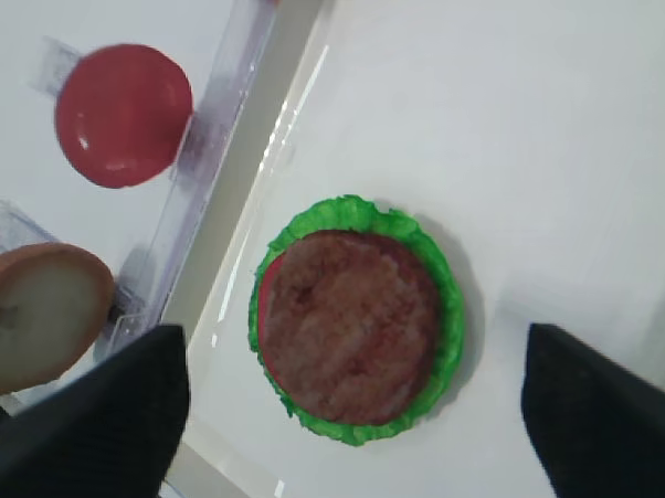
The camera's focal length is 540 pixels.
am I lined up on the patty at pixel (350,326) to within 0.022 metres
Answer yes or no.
no
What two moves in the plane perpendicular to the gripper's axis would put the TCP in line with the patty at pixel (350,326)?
It's 0.002 metres to the left and 0.054 metres down in the gripper's frame.
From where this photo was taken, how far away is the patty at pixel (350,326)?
Its depth is about 0.244 metres.
